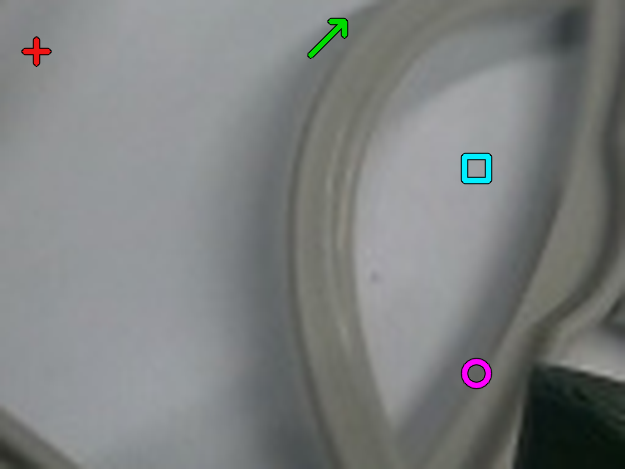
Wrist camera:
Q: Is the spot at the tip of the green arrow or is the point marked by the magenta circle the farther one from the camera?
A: the spot at the tip of the green arrow
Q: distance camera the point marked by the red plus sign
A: 16.6 centimeters
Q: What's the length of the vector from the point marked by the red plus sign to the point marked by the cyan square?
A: 7.4 centimeters
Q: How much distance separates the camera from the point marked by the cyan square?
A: 18.7 centimeters
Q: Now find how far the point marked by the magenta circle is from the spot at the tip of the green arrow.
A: 6.7 centimeters
